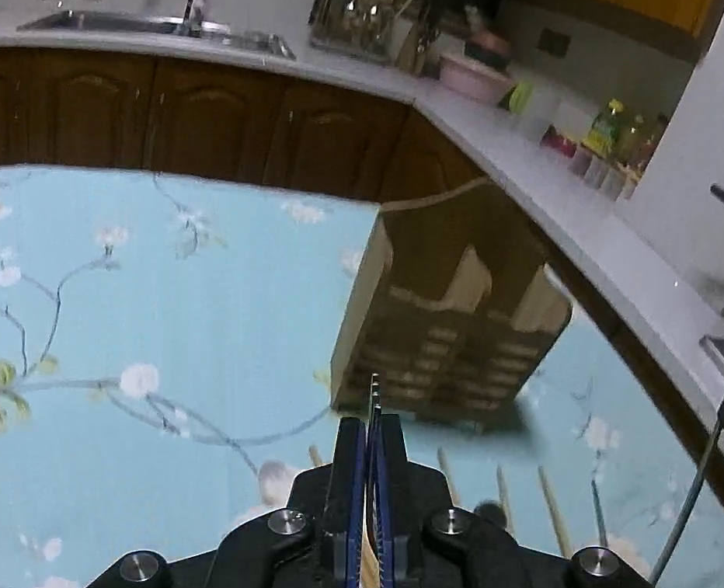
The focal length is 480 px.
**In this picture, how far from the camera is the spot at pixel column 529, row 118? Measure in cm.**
126.9 centimetres

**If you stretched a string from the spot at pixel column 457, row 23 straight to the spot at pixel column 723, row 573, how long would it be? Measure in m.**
1.965 metres

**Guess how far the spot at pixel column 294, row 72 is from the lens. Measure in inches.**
46.0 inches

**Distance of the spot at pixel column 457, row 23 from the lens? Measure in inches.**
67.4 inches

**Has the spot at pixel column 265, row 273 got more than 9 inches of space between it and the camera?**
yes

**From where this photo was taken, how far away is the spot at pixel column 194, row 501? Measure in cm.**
26.5 centimetres

